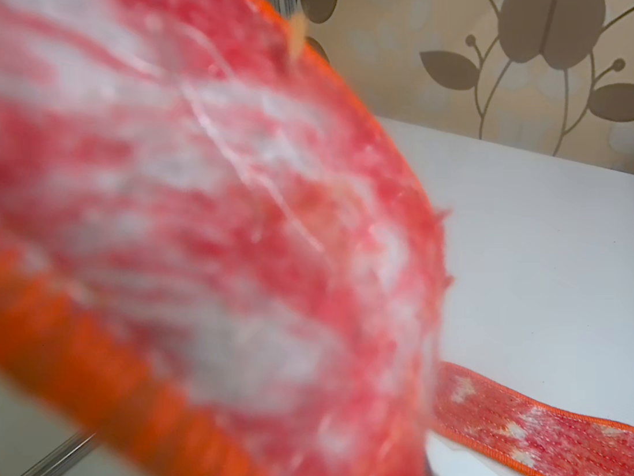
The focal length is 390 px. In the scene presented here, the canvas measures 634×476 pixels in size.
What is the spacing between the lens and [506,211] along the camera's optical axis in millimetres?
480

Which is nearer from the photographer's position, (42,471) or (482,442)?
(482,442)

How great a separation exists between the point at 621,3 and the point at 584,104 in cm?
13.9

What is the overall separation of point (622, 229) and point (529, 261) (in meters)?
0.155

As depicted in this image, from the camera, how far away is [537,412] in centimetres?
28.2

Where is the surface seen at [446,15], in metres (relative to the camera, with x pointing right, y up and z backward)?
(0.218, 0.345, -0.617)

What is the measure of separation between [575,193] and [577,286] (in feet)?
0.597

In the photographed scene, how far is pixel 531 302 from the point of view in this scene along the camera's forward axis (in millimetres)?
369

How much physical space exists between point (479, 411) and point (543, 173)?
39.2 cm

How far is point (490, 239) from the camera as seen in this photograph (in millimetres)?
444

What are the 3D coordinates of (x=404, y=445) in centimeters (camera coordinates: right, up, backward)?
(2.0, -4.4, -8.4)

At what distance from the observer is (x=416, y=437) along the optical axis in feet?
0.284

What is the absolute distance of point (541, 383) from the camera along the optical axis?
307mm

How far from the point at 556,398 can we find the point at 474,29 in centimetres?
54.8

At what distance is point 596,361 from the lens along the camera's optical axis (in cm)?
31.3

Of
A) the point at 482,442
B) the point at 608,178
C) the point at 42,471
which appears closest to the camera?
the point at 482,442

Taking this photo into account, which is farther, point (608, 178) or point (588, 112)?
point (588, 112)

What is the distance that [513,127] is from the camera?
2.129 feet

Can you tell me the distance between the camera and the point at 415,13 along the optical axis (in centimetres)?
64.3

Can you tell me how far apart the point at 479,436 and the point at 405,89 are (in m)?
0.607

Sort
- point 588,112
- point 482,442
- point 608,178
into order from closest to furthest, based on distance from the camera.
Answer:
point 482,442 < point 608,178 < point 588,112

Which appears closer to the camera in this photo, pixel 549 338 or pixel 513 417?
pixel 513 417

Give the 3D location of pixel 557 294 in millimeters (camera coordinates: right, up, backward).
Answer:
(258, -57, -372)
